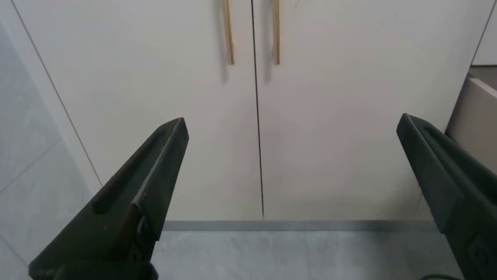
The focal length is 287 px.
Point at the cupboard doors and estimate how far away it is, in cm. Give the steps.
Position in the image: (344, 82)
Opposite edges: (258, 98), (456, 98)
Size in the image = 456 - 258 = 198 px
Actual size ≈ 39.7 cm
Distance = focal length * actual size / size in the image = 287 * 39.7 / 198 = 57.5 cm
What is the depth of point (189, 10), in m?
0.471
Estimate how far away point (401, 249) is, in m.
0.801
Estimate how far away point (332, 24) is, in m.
0.487
